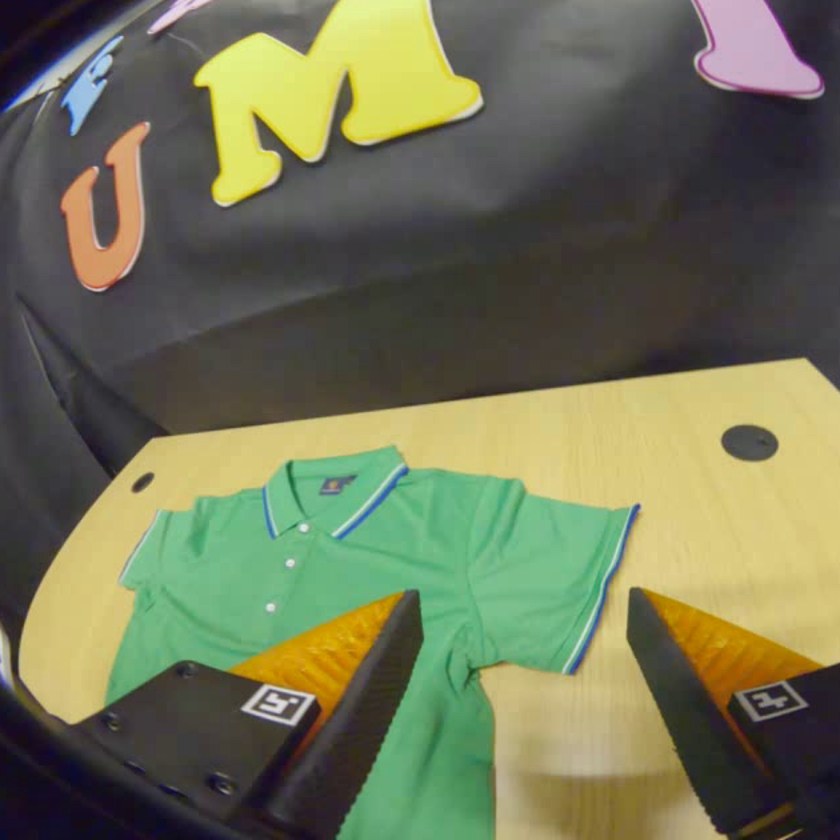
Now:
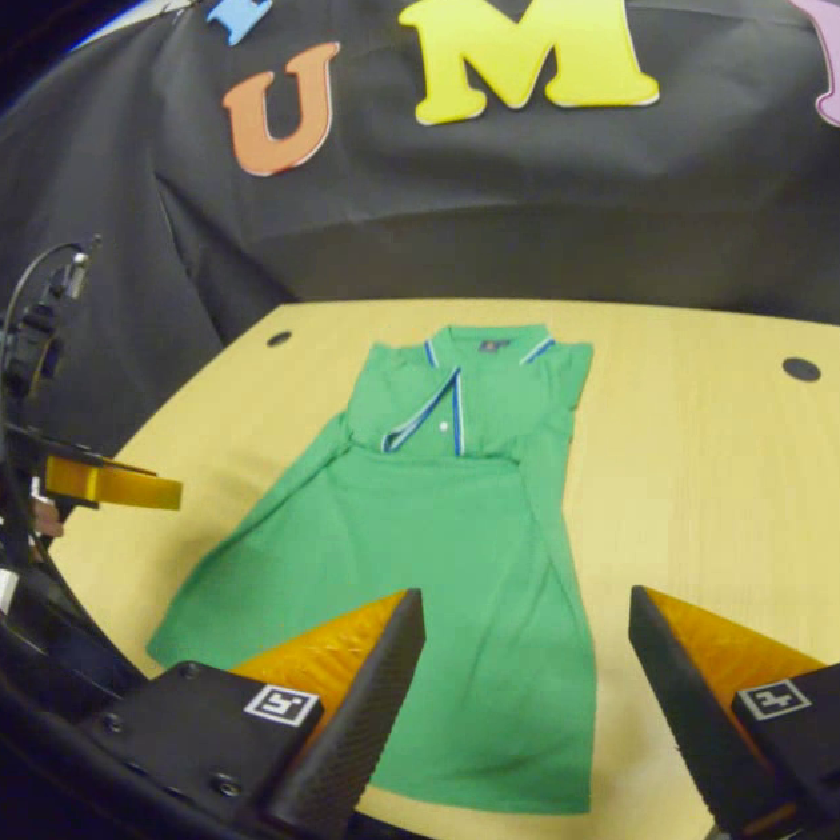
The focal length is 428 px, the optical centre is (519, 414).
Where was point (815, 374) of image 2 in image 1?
[769, 444]
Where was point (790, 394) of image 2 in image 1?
[736, 481]
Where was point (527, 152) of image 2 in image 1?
[335, 217]
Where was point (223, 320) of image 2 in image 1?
[107, 456]
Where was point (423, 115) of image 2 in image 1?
[220, 194]
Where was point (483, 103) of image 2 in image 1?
[278, 164]
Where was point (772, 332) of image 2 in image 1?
[699, 394]
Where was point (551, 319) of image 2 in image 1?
[409, 434]
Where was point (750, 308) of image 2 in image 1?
[667, 362]
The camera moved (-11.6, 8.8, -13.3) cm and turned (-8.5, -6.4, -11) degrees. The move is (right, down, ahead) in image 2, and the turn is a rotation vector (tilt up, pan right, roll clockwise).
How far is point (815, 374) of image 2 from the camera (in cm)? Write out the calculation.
Match in image 1: (769, 444)
Lens distortion: too large to triangulate
Depth by eye: about 46.4 cm
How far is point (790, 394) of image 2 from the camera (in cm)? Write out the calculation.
Match in image 1: (736, 481)
Lens distortion: too large to triangulate
Depth by eye: about 44.0 cm
